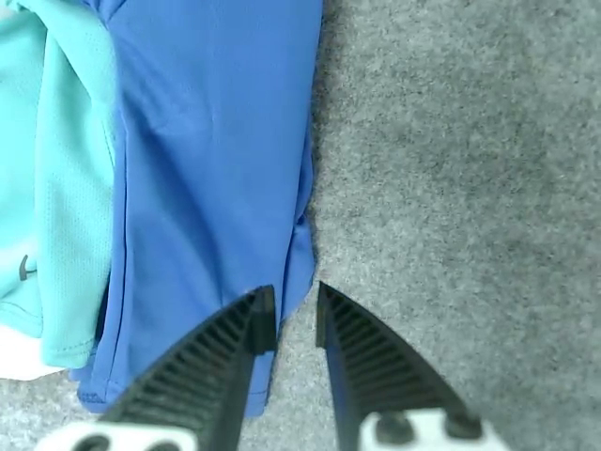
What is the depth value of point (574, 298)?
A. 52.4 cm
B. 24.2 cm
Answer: B
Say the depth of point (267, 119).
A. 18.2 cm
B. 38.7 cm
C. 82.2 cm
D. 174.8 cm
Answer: A
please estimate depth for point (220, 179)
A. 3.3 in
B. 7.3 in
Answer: B
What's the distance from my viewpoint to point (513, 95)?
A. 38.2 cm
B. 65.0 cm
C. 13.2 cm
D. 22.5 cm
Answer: D
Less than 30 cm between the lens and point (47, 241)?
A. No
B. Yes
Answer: B
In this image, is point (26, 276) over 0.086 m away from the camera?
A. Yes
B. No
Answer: A
